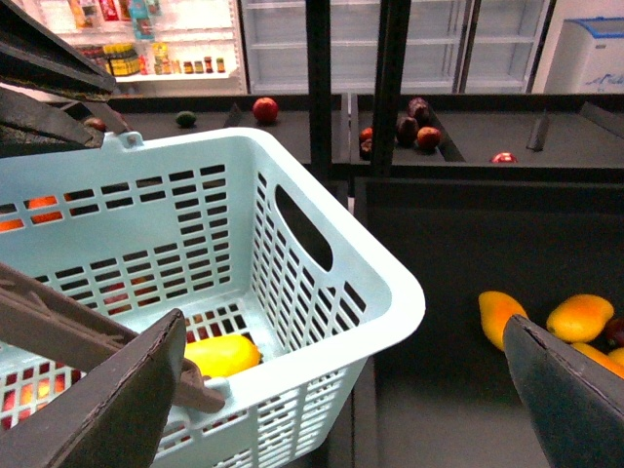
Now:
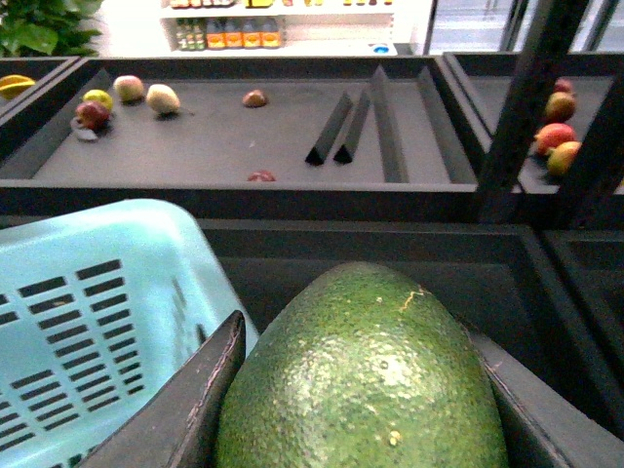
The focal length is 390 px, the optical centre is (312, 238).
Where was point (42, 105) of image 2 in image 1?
hidden
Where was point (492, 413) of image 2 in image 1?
on the gripper
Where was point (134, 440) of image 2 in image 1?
on the gripper
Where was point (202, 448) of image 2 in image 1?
on the gripper
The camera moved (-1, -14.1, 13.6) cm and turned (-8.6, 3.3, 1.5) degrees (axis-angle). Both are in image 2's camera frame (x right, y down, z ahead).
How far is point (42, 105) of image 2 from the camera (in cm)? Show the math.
In image 1: hidden, so can't triangulate
Estimated depth ~ 107.4 cm
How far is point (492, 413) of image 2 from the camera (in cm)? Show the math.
In image 1: it moves with the camera, so can't triangulate
Estimated depth ~ 6.7 cm
